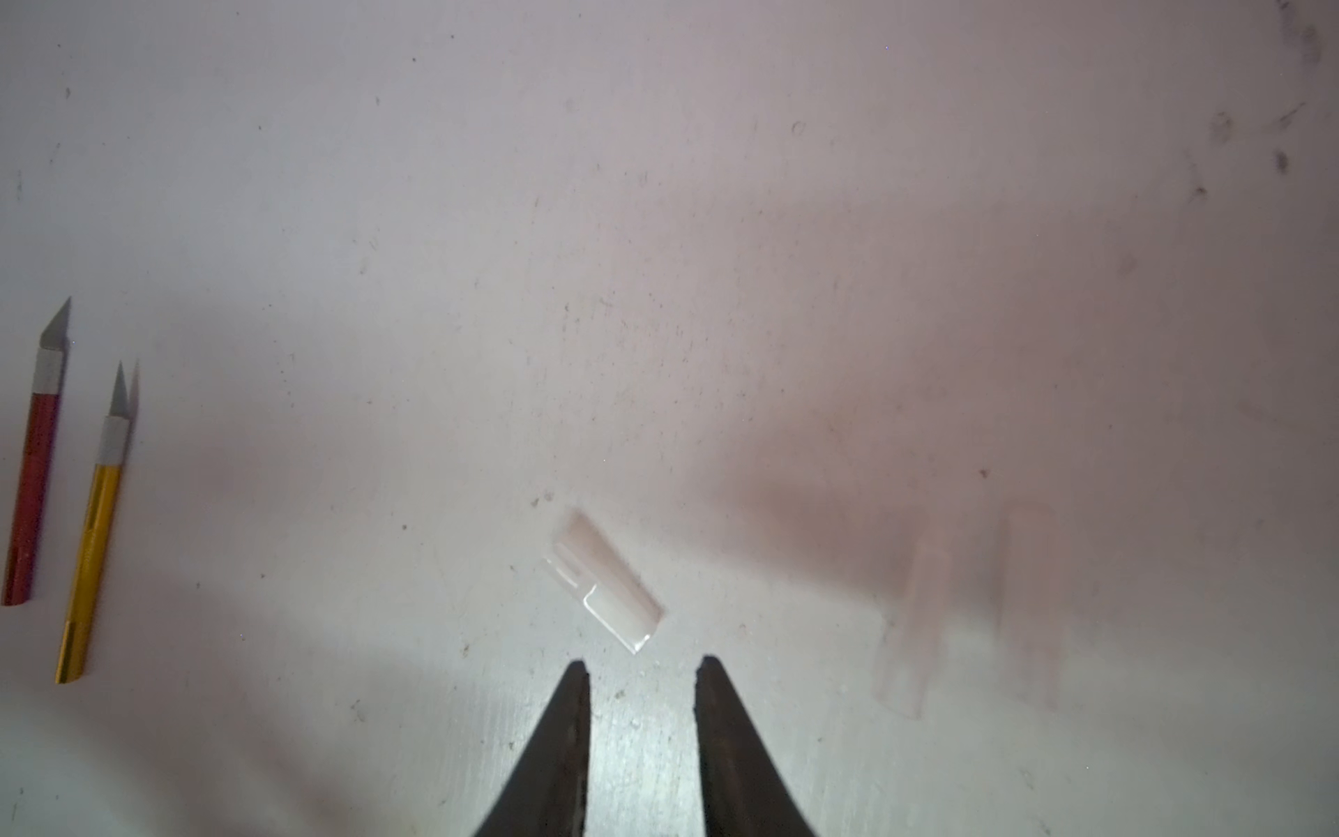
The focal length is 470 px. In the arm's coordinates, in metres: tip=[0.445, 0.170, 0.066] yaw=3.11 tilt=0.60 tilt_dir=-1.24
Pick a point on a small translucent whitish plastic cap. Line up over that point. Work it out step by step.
Small translucent whitish plastic cap: pixel (604, 580)
Where the gripper would land: (690, 608)
Gap right in the image ≈ -0.028 m
Gap up in the image ≈ 0.006 m
Image right, in the arm's axes = (cos(yaw), sin(yaw)) = (cos(3.11), sin(3.11)) = (-1.000, 0.032)
Image up, in the arm's axes = (-sin(yaw), cos(yaw)) = (-0.032, -1.000)
Move = gap right · image right + gap up · image up = -0.028 · (-1.000, 0.032) + 0.006 · (-0.032, -1.000) = (0.028, -0.007) m
Goal = tip + move = (0.445, 0.170) + (0.028, -0.007) = (0.473, 0.163) m
Length of the move = √(0.028² + (-0.007)²) = 0.029 m
Lined up before moving (within 0.02 m)? 0.029 ≥ 0.02, so no
